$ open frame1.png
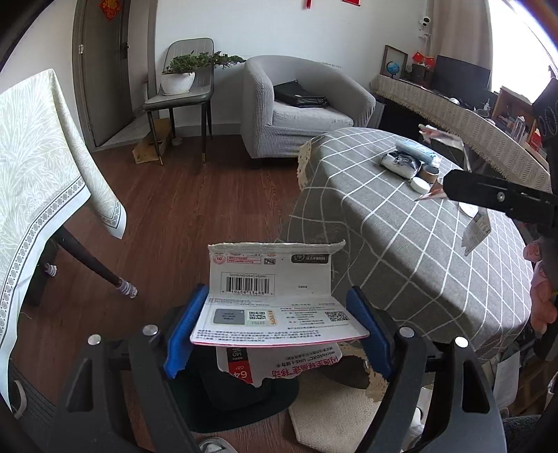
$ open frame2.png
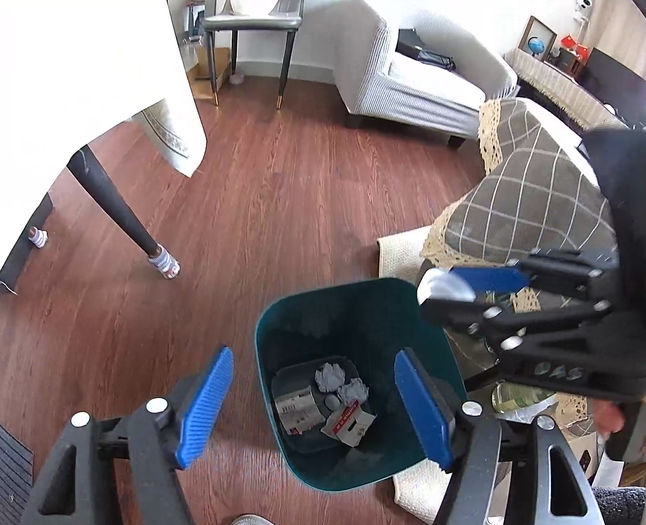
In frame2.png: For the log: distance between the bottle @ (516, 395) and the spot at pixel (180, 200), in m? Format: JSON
{"estimate_m": 0.940}
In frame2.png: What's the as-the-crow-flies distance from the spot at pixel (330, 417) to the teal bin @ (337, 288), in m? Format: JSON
{"estimate_m": 0.298}
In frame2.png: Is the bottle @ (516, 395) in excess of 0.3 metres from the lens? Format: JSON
{"estimate": true}
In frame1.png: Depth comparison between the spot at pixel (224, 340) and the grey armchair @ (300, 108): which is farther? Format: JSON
{"estimate": "grey armchair @ (300, 108)"}
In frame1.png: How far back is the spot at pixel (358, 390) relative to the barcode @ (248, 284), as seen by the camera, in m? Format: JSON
{"estimate_m": 0.348}
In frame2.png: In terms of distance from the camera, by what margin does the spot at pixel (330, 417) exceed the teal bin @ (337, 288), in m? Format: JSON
{"estimate_m": 0.147}
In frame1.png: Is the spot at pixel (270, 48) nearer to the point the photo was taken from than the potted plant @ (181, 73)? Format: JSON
{"estimate": false}
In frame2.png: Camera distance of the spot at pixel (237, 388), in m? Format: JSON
{"estimate_m": 0.493}
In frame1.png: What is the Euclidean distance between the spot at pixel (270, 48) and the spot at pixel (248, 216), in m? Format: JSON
{"estimate_m": 1.246}
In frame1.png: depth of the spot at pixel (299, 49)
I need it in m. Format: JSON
{"estimate_m": 1.135}
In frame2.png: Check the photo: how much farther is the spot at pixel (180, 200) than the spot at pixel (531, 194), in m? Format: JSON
{"estimate_m": 0.506}
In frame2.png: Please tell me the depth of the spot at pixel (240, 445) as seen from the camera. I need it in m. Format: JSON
{"estimate_m": 0.430}
